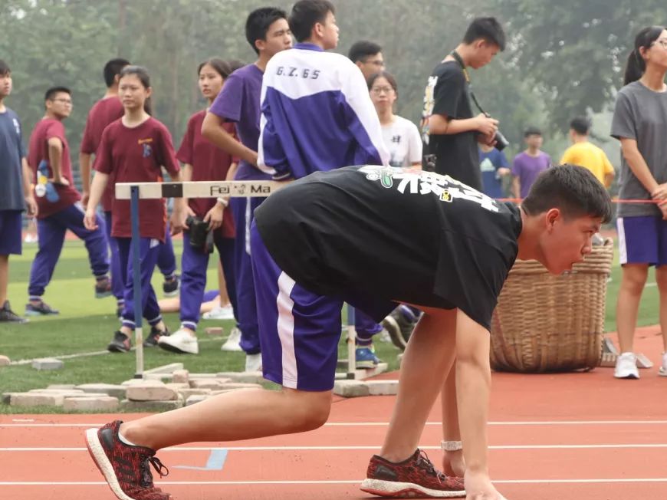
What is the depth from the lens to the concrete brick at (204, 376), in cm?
1234.1
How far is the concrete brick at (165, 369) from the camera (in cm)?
1308.4
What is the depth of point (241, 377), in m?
12.444
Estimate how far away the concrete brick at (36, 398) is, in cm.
1123.1
